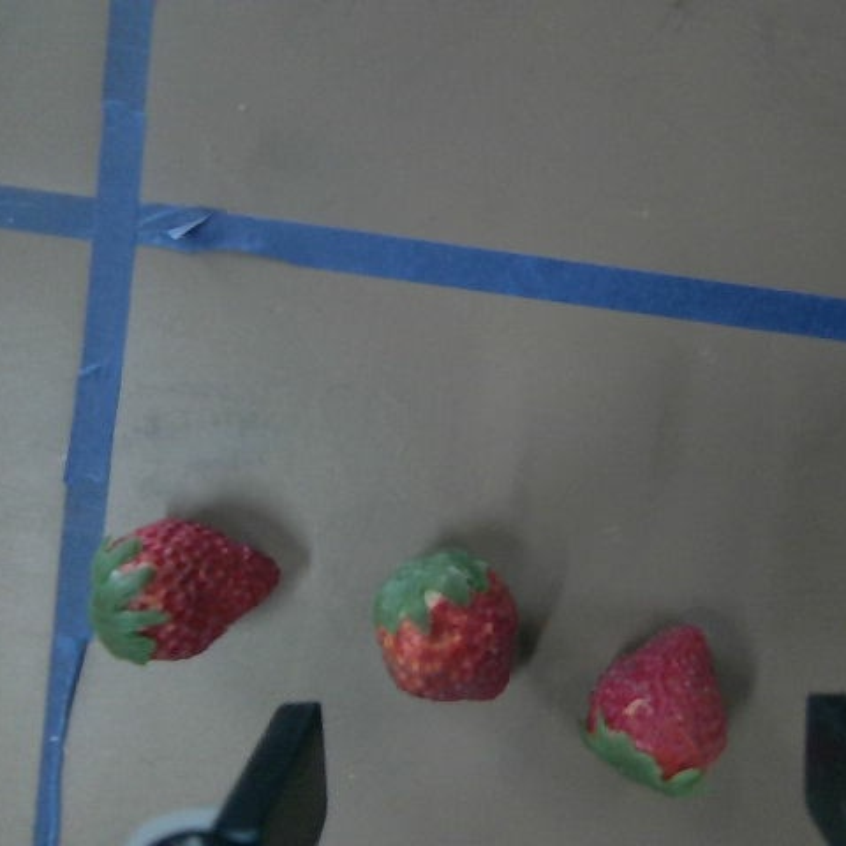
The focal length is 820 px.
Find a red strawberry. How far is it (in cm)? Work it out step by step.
Position in the image: (171, 582)
Edge pixels: (158, 523), (204, 649)
Size in pixels = √((204 − 158)² + (649 − 523)²) = 134 px
Actual size ≈ 2.9 cm
Depth = focal length × actual size / size in pixels = 820 × 2.9 / 134 = 17.7 cm
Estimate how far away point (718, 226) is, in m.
0.19
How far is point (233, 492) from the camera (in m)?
0.20
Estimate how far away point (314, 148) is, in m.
0.19
